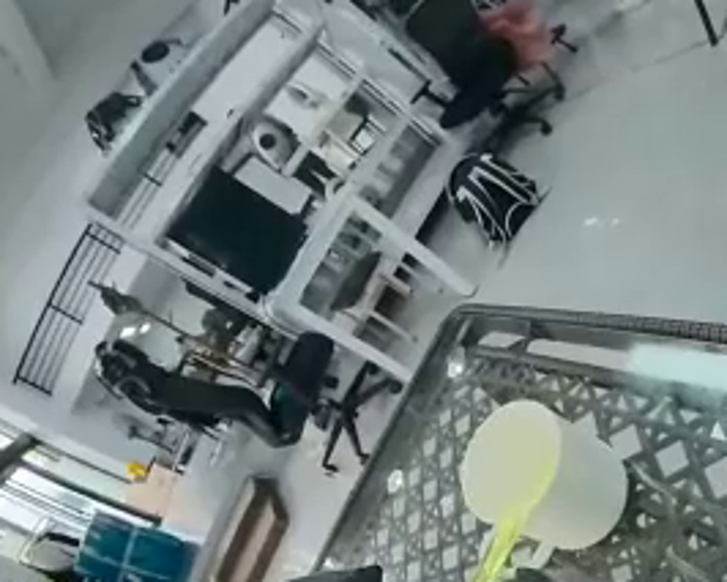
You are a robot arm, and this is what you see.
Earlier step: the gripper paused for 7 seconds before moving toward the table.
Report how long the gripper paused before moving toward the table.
The gripper paused for 7 seconds.

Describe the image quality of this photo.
The photo is somewhat blurry and low in detail, with the room tilted at an angle.

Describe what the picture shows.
A tilted view of a white room with office chairs, shelving and a black-and-white bag on the floor, with a pale cup and a yellow-green streak over a lattice-patterned table in the foreground.

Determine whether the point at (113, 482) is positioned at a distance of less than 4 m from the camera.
no

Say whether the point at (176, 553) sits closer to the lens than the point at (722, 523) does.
no

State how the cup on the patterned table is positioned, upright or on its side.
It appears on its side in the tilted view, but its true position is unclear.

